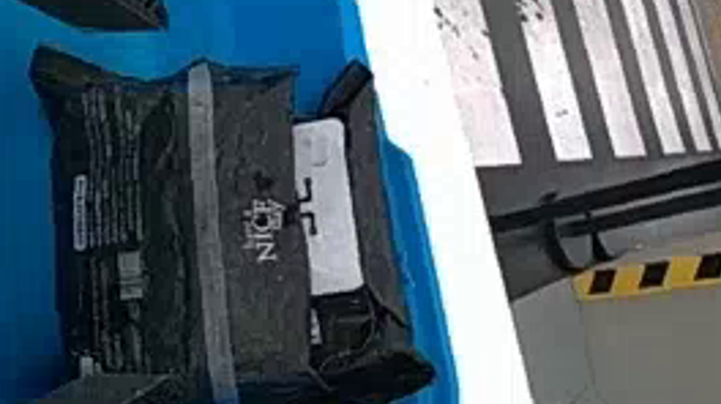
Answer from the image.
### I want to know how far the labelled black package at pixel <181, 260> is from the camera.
0.189m

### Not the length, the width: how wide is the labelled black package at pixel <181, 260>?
0.079m

